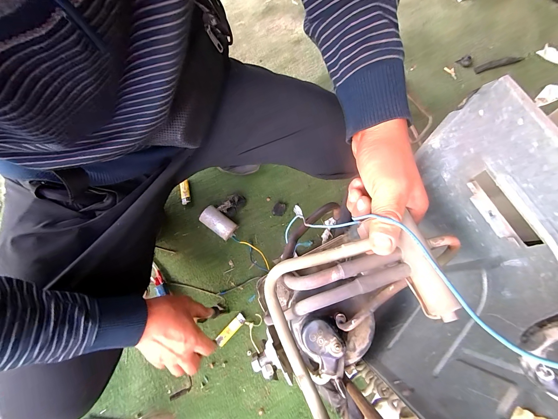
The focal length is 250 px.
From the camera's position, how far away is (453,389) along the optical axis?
0.661ft

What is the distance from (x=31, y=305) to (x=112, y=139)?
0.207 meters

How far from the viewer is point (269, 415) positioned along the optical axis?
55.3 centimetres

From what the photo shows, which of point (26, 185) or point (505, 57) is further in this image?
point (505, 57)

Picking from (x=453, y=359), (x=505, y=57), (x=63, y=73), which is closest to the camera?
(x=63, y=73)

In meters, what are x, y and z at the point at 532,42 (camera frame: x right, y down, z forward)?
(0.973, -0.640, 0.963)

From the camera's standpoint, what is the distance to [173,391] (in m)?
0.563

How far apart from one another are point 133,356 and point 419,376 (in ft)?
1.972

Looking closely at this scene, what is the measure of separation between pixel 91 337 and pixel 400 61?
0.459 meters

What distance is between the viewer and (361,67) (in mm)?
247

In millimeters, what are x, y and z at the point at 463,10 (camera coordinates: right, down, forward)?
(739, -796, 1007)

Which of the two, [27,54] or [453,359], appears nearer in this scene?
[27,54]

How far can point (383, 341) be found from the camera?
37.7 centimetres

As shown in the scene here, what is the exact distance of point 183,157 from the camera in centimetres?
42.0

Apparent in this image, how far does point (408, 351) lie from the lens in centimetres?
30.3

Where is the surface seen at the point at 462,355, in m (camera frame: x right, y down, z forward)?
(0.165, 0.132, 0.226)

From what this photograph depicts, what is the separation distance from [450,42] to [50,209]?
1.368m

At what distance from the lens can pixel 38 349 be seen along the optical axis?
0.269 meters

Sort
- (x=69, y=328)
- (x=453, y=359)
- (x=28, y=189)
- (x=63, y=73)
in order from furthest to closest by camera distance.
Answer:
1. (x=28, y=189)
2. (x=69, y=328)
3. (x=453, y=359)
4. (x=63, y=73)

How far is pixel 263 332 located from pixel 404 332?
360 mm

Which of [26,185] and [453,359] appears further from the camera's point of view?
[26,185]

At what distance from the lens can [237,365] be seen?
58.8 centimetres

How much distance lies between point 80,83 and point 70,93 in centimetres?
1.3
